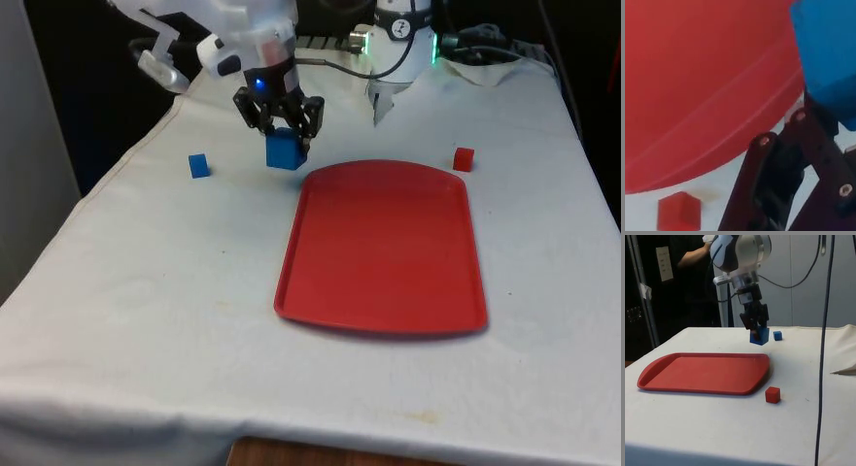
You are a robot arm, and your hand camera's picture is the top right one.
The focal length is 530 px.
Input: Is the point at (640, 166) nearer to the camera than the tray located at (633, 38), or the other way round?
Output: Going with the tray located at (633, 38).
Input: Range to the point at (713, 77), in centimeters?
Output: Approximately 35.6 cm.
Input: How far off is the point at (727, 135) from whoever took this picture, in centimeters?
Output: The depth is 36.8 cm.
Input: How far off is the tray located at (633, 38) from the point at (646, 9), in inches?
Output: Somewhere around 1.0 in.
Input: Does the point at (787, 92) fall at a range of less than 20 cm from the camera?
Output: no
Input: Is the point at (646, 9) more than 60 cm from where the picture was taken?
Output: no
